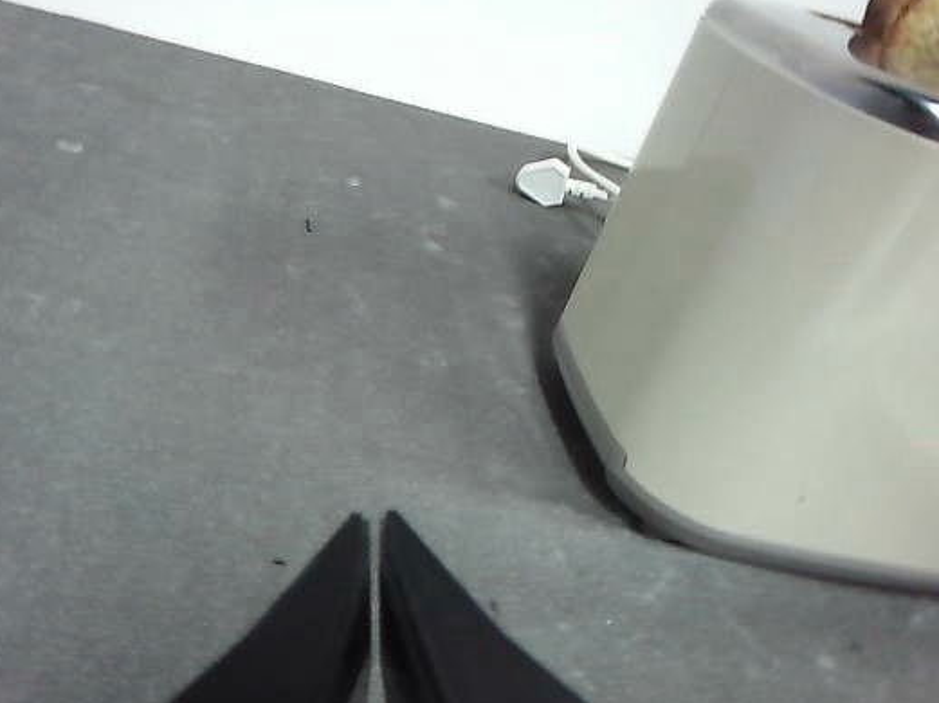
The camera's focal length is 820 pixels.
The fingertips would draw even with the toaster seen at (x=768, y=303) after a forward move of 0.148 m.
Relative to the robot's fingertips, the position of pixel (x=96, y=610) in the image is lower.
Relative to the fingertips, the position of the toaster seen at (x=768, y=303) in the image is higher.
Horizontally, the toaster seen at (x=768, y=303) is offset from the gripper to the right.
